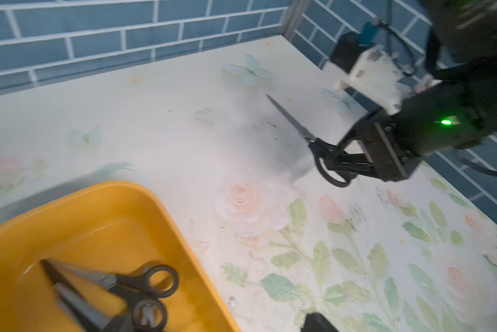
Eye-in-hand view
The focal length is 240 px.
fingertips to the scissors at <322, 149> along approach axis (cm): 24.3
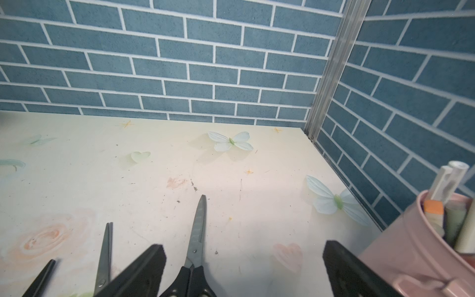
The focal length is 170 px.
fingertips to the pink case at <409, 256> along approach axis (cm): 2.0
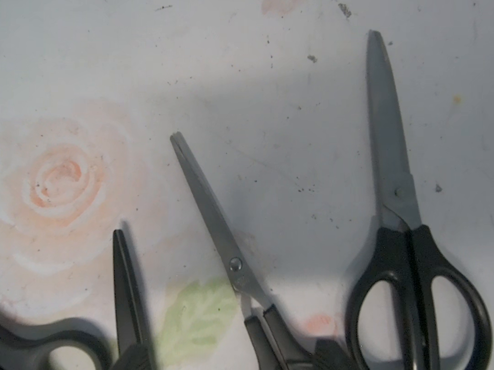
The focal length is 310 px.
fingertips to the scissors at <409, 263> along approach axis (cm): 5.7
